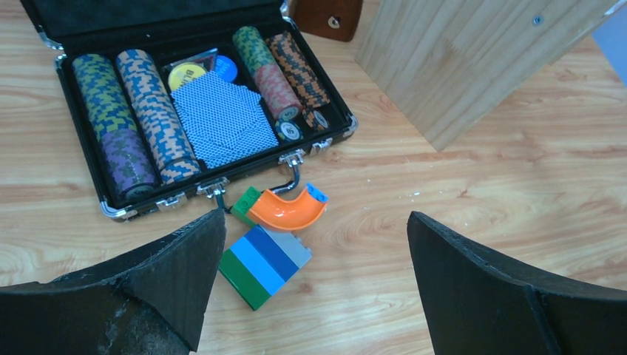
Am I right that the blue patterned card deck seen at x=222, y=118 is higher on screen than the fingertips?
Yes.

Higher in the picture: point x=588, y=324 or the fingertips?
The fingertips.

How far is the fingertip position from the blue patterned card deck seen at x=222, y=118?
273 millimeters.

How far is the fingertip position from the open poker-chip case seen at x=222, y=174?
223 millimeters.

